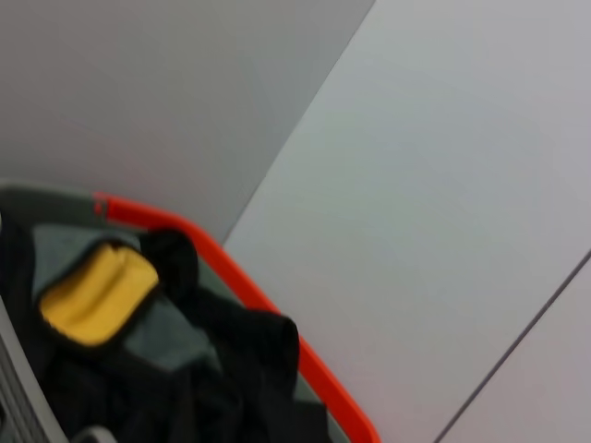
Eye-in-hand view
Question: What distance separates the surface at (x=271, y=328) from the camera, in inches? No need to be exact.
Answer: 22 inches

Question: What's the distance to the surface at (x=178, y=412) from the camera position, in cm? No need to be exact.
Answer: 37 centimeters

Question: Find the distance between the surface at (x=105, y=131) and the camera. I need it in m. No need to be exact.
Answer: 0.62 meters

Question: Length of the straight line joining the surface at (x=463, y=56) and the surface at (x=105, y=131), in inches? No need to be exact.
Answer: 15 inches

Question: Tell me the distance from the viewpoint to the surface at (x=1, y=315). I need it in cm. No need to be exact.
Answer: 42 centimeters

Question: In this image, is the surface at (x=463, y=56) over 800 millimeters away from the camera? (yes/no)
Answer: no

